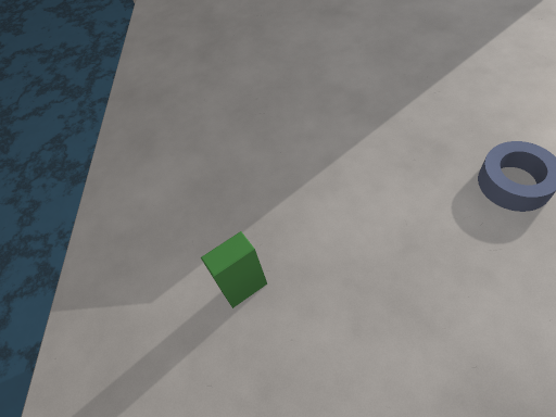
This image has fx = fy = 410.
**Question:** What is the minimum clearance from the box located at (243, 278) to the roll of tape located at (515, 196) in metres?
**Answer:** 0.181 m

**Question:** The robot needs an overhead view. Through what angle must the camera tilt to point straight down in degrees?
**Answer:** 34°

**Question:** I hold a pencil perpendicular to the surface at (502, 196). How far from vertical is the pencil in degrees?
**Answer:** 89°

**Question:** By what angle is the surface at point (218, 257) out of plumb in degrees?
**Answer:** 90°

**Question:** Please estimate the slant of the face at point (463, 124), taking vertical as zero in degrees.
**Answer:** 90°

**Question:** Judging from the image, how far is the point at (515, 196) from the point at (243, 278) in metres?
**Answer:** 0.202 m

